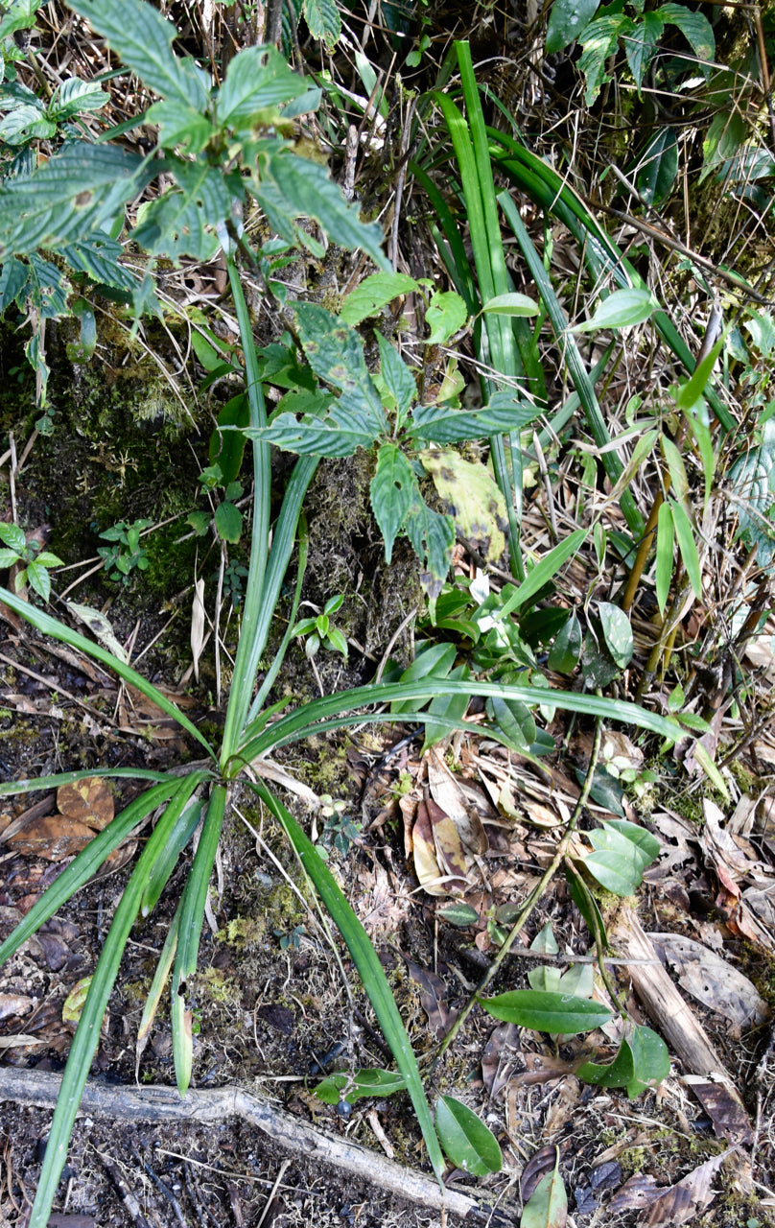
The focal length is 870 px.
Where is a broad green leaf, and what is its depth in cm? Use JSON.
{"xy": [364, 969], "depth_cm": 47.5}
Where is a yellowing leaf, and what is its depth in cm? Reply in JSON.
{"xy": [469, 500], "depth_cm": 53.2}
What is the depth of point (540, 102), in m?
0.72
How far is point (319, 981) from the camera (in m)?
0.54
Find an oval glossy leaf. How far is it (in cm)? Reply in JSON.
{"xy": [547, 1011], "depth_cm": 53.0}
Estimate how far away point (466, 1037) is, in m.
0.55
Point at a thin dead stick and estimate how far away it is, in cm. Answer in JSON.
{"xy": [532, 898], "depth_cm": 57.6}
